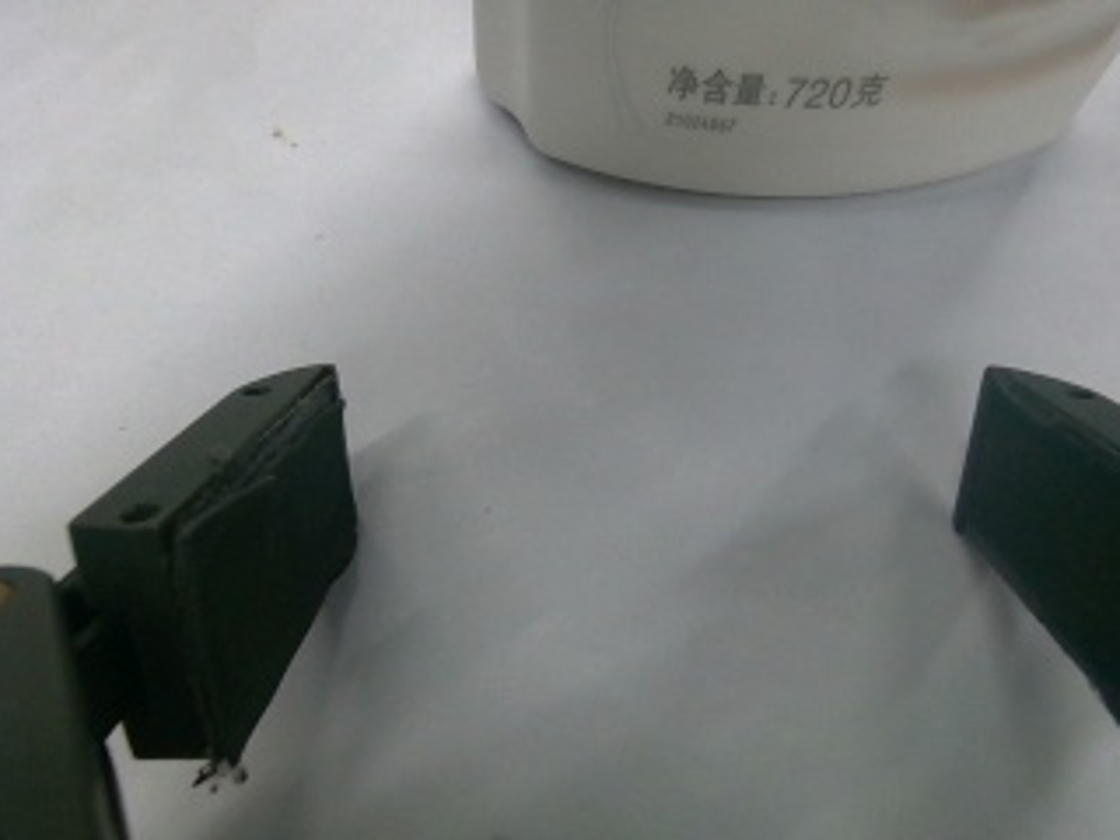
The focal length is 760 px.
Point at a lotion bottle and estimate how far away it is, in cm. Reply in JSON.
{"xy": [796, 89], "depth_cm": 10.2}
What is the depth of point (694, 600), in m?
0.100
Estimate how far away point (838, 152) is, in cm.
11.3
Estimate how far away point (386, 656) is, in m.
0.096
